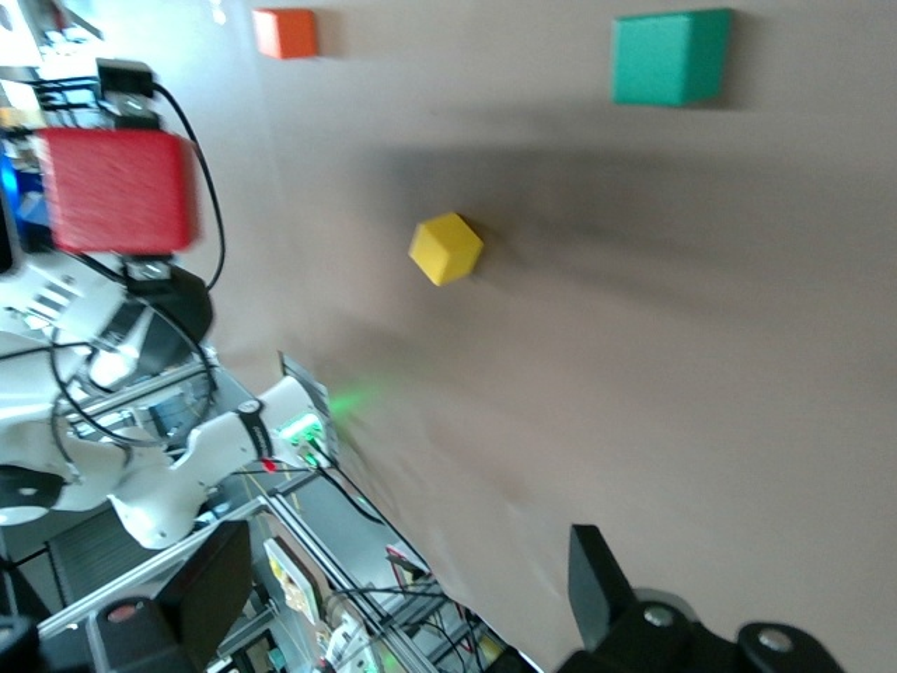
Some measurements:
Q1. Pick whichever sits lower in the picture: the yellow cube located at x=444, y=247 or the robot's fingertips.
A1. The robot's fingertips.

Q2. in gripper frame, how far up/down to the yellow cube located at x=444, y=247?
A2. 4.2 in up.

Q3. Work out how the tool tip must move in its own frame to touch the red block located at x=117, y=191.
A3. 4.9 in left, 4.4 in up and 2.7 in forward.

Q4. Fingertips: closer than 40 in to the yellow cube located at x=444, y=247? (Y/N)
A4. Y.

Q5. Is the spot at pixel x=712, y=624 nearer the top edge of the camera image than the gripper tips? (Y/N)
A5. N.

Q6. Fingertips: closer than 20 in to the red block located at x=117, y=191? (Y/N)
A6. Y.

